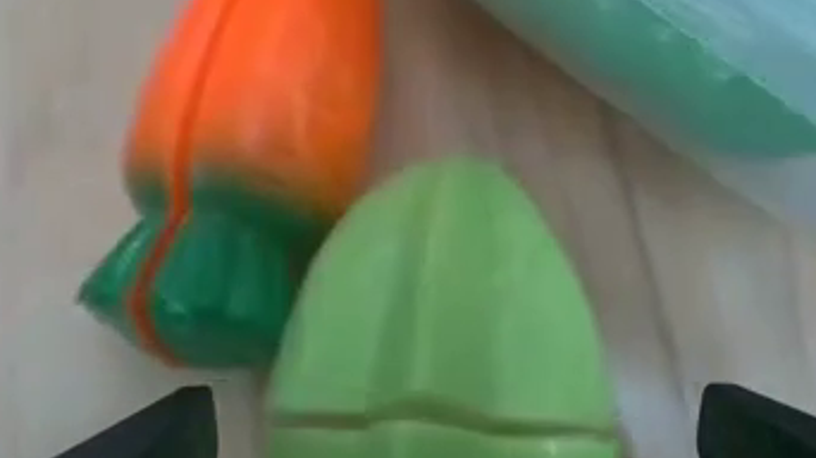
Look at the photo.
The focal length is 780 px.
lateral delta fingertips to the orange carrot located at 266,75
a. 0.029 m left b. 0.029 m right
a. 0.029 m left
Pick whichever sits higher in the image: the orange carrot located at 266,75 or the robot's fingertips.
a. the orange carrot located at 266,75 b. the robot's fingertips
a. the orange carrot located at 266,75
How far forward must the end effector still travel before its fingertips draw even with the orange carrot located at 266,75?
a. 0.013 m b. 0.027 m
b. 0.027 m
